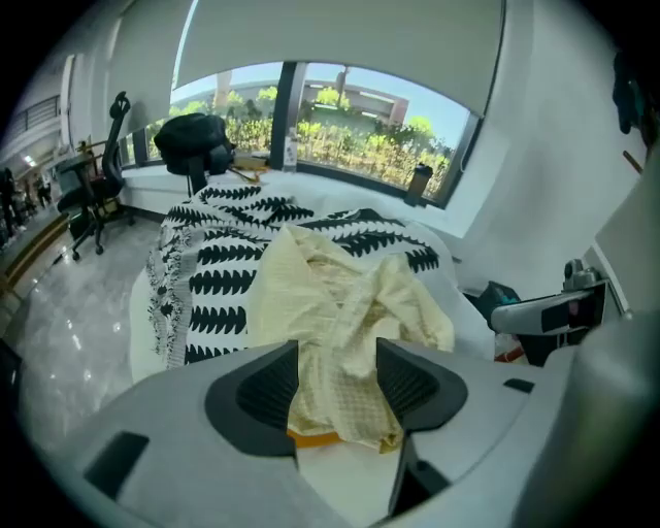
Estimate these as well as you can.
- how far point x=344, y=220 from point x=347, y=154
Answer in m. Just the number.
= 0.596
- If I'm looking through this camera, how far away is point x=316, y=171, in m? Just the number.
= 0.732
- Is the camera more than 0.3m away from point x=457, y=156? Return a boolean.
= true
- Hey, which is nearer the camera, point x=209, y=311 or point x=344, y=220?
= point x=209, y=311
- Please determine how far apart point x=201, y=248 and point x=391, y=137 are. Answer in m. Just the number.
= 0.875
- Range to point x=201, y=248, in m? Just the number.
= 0.242
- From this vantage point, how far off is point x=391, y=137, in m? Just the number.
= 0.618
